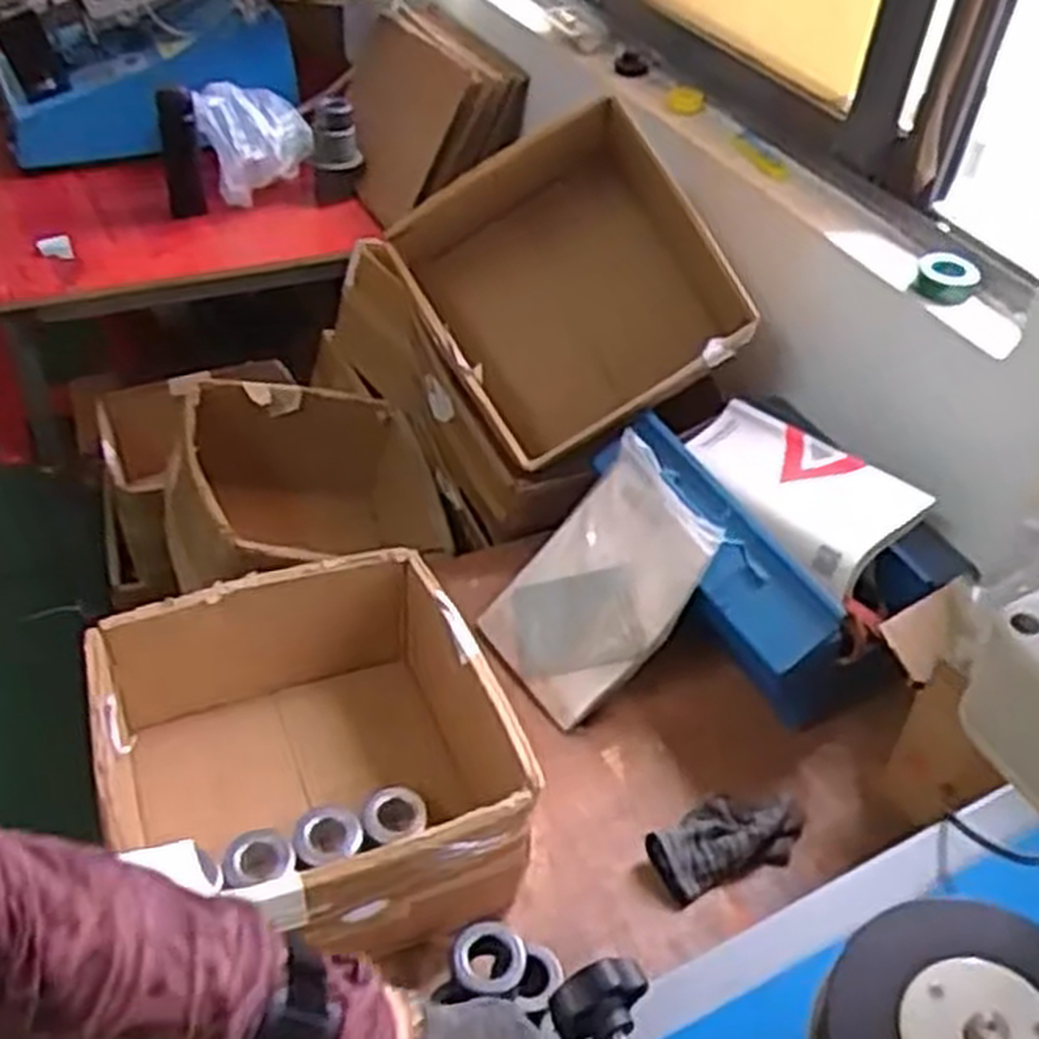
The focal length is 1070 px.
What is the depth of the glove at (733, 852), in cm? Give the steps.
Opposite edges: (654, 871), (800, 811)
True size: about 15.2 cm
Apparent size = sqrt((800 - 654)^2 + (871 - 811)^2) = 158 px
Depth = focal length * true size / apparent size = 1070 * 15.2 / 158 = 102.9 cm
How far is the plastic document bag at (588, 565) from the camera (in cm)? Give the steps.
Opposite edges: (678, 495), (527, 689)
True size: about 26.4 cm
Apparent size = sqrt((678 - 527)^2 + (689 - 495)^2) = 246 px
Depth = focal length * true size / apparent size = 1070 * 26.4 / 246 = 114.8 cm
